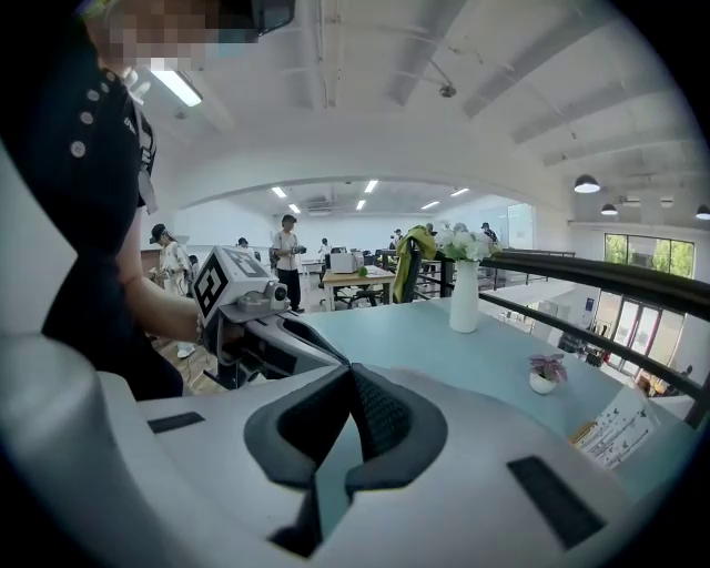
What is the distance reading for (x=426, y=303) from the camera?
2.594 feet

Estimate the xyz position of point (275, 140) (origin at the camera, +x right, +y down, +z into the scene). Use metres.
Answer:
(-1.217, -2.195, 2.015)

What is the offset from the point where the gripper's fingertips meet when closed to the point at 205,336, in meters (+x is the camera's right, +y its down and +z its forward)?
(-0.146, 0.005, 0.029)

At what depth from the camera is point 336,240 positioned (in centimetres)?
558.5

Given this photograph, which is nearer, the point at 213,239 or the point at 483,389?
the point at 483,389

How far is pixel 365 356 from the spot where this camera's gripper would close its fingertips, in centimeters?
36.4

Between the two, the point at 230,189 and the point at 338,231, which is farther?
the point at 338,231

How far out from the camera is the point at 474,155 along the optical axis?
2.314 metres

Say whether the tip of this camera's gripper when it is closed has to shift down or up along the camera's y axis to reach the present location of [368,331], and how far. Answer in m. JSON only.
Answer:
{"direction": "down", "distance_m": 0.125}

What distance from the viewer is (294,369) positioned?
14.1cm

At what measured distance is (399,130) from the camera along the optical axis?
2.158 m

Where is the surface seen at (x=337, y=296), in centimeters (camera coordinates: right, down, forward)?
(-30.4, 30.1, 315.2)

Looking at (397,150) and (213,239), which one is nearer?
(397,150)

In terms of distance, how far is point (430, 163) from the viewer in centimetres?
228.9

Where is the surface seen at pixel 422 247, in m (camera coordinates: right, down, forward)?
(0.473, -0.229, 1.100)

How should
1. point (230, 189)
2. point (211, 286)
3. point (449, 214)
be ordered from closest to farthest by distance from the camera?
point (211, 286), point (230, 189), point (449, 214)

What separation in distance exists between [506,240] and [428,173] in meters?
3.660

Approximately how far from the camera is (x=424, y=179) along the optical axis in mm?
2346

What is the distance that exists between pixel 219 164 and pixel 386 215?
4903 millimetres

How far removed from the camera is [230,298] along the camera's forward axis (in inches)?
5.60

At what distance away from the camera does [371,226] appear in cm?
557.4

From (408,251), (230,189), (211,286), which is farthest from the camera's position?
(230,189)

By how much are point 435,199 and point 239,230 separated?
257.89 inches

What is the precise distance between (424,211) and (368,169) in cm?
414.2

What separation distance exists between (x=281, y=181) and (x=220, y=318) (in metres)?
2.651

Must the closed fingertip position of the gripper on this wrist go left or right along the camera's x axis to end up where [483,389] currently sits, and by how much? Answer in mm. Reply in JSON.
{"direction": "right", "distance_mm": 275}

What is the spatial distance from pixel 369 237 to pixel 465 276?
536.1cm
